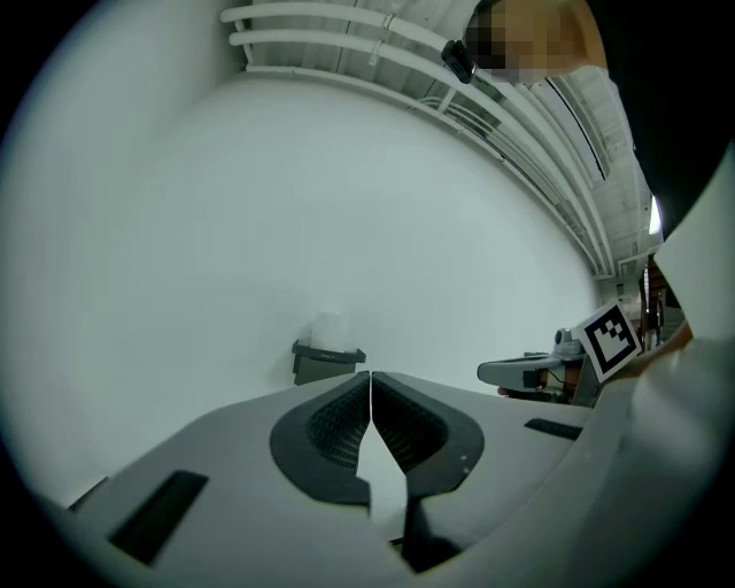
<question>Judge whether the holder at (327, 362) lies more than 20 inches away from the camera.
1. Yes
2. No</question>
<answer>2</answer>
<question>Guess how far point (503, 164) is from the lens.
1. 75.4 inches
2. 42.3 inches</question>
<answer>2</answer>
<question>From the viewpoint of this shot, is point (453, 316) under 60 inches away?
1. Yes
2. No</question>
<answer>1</answer>
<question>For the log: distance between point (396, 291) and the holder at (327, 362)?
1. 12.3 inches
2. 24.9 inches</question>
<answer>1</answer>
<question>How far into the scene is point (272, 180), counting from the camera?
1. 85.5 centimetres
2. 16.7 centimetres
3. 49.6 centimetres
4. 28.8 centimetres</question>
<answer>3</answer>
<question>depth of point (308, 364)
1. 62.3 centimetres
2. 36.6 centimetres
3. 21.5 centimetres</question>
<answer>2</answer>
